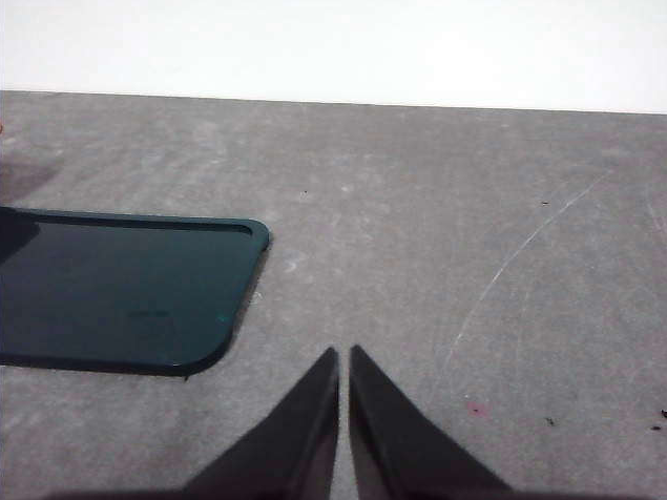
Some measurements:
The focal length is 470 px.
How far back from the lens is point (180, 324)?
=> Depth: 29.6 centimetres.
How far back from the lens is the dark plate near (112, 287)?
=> Depth: 32.8 centimetres.
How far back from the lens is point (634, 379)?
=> Depth: 26.2 centimetres.
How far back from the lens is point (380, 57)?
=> Depth: 65.7 centimetres.
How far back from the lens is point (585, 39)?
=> Depth: 61.7 centimetres.
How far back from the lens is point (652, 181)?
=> Depth: 47.4 centimetres.
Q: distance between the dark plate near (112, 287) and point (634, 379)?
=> Straight line: 32.8 centimetres.
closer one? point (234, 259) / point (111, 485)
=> Point (111, 485) is closer.
